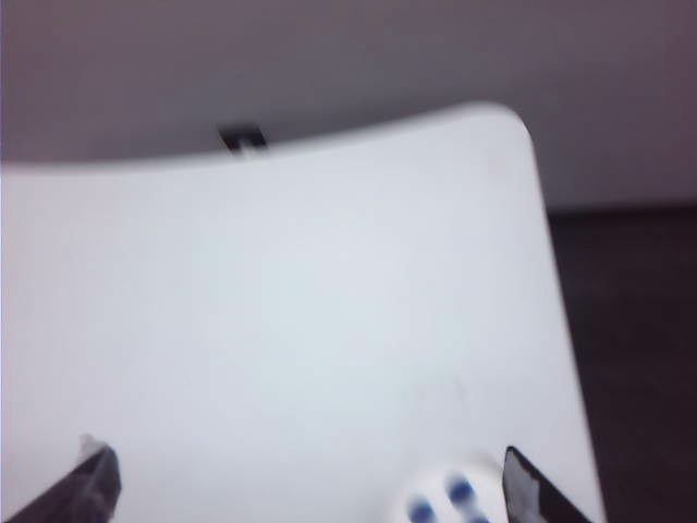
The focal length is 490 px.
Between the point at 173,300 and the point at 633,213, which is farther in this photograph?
the point at 633,213

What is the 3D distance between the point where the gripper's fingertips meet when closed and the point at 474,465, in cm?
31.2

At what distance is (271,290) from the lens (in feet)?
1.611

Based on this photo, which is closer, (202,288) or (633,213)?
(202,288)

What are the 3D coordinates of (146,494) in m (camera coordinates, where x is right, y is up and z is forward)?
(-0.173, -0.194, 0.413)

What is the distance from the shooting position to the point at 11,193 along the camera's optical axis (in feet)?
2.160

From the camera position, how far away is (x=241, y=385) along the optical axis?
1.461 feet

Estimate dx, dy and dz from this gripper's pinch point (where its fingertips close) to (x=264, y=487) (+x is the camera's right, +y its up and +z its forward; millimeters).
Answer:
(-63, -143, 299)

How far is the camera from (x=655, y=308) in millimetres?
1095

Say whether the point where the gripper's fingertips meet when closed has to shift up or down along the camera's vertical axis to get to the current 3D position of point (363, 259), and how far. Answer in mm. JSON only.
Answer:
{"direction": "up", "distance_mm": 37}

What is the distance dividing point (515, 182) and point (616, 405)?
74.9cm

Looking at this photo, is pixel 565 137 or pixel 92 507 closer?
pixel 92 507

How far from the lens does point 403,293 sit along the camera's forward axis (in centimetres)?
45.7

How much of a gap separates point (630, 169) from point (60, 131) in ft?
3.925

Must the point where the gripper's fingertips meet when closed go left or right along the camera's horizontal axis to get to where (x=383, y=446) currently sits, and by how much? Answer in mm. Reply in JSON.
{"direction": "right", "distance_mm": 32}

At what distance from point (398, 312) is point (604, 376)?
0.802m

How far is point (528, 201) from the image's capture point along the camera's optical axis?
476 millimetres

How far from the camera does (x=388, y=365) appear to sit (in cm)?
42.4

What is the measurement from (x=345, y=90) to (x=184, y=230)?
0.465 m

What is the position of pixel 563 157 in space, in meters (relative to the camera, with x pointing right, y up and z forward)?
(0.427, 0.210, 1.017)

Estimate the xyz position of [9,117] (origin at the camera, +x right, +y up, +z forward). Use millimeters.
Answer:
(-715, 295, 1025)

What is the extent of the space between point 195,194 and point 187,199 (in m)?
0.011

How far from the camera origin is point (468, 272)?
452 mm

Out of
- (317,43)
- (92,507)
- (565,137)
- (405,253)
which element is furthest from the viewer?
(565,137)

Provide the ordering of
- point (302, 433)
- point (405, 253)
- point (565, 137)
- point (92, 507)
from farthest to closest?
point (565, 137)
point (405, 253)
point (302, 433)
point (92, 507)

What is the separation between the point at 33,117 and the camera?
1.021 metres

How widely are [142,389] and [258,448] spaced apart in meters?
0.135
